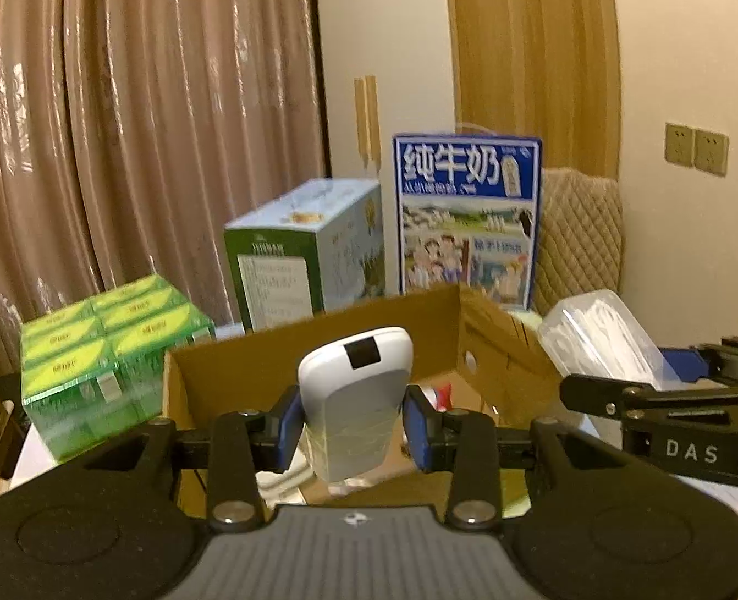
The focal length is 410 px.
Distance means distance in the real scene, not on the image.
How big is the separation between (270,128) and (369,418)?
1.373m

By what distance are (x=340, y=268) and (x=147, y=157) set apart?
107.7 centimetres

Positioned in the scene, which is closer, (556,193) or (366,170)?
(556,193)

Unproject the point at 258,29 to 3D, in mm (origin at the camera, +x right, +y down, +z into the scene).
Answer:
(-365, -912, 1129)

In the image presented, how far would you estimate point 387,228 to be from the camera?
78.6cm

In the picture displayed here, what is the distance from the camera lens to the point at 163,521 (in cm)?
5.3

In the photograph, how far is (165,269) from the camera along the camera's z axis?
1.334 m

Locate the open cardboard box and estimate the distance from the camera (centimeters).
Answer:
[260,370], 41.1 centimeters

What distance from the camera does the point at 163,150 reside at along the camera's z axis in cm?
121.5

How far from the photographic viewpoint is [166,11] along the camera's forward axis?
991mm

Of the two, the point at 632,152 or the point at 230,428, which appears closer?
the point at 230,428

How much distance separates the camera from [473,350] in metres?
0.478

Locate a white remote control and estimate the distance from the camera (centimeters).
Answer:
(353, 401), 13.0 centimeters

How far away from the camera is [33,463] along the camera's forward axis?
0.354 meters

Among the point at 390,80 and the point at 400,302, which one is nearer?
the point at 400,302

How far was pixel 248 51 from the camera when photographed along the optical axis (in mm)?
1131

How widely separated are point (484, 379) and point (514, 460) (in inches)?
15.33

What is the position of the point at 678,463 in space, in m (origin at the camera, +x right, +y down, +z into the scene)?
(0.106, 0.056, 0.101)

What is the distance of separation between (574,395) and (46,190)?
155.9cm
